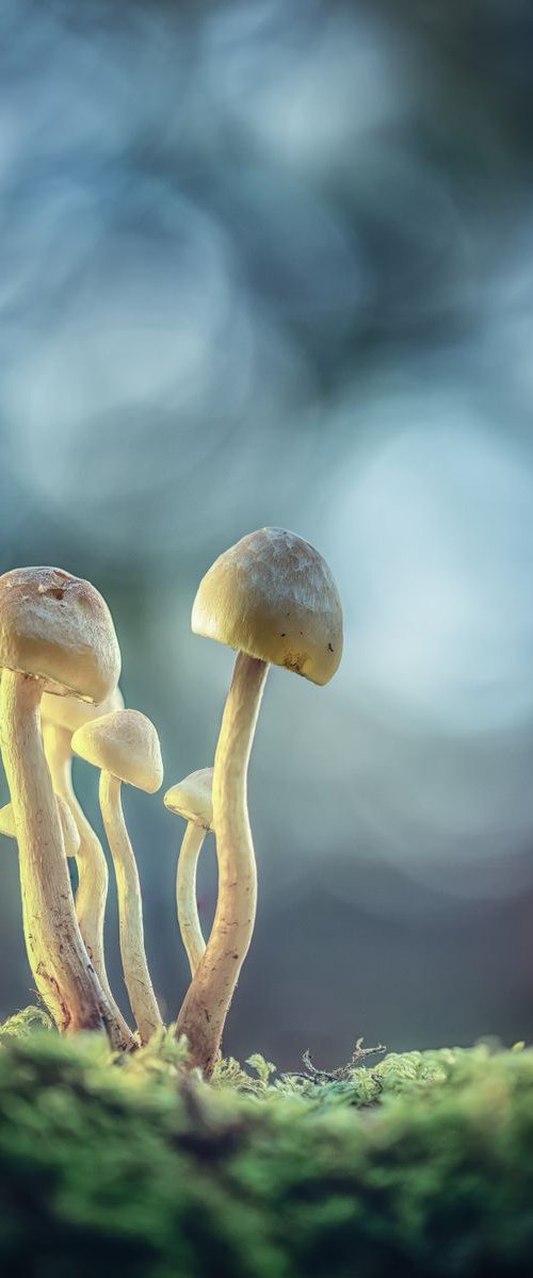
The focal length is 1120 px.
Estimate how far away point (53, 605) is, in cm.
13.9
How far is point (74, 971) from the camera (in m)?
0.138
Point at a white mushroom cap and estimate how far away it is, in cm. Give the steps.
Location: (274, 603)
Edge pixels: (216, 560), (340, 656)
Span in pixels = sqrt((340 - 216)^2 + (656 - 560)^2) = 157 px
True span: about 2.0 cm
Distance = focal length * true span / span in pixels = 1120 * 2.0 / 157 = 14.3 cm
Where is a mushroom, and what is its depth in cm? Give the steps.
Location: (264, 632)
Edge pixels: (204, 1072), (280, 528)
Span in pixels = sqrt((280 - 204)^2 + (1072 - 528)^2) = 549 px
True span: about 7.0 cm
Distance = focal length * true span / span in pixels = 1120 * 7.0 / 549 = 14.3 cm
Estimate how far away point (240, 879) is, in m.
0.146
